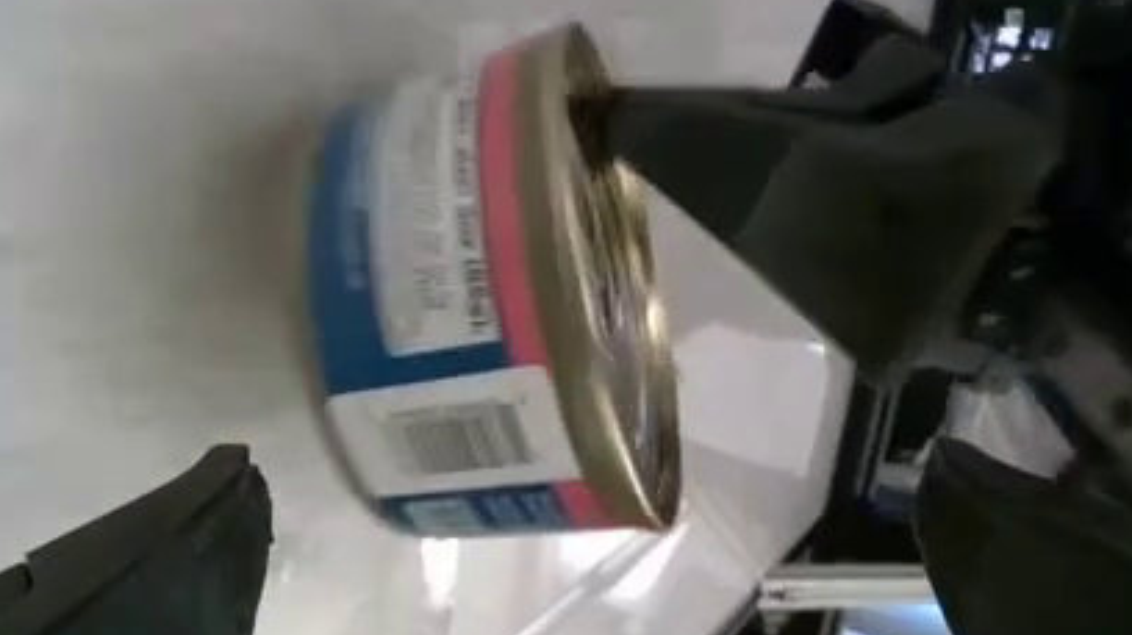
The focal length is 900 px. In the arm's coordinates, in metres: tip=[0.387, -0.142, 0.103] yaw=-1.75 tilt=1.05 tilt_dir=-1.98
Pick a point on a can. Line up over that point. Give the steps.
Can: at (486, 311)
Going straight down, the gripper lands at: (147, 328)
Error right in the picture ≈ 0.025 m
Error up in the picture ≈ 0.004 m
Picture right, in the arm's axes = (cos(yaw), sin(yaw)) = (cos(-1.75), sin(-1.75)) = (-0.178, -0.984)
Picture up, in the arm's axes = (-sin(yaw), cos(yaw)) = (0.984, -0.178)
Move = error right × picture right + error up × picture up = 0.025 × (-0.178, -0.984) + 0.004 × (0.984, -0.178) = (-0.001, -0.025) m
New position = tip + move = (0.387, -0.142) + (-0.001, -0.025) = (0.386, -0.167) m
Distance to move = √((-0.001)² + (-0.025)²) = 0.025 m
Lined up before the move (within 0.02 m)? 0.025 ≥ 0.02, so no
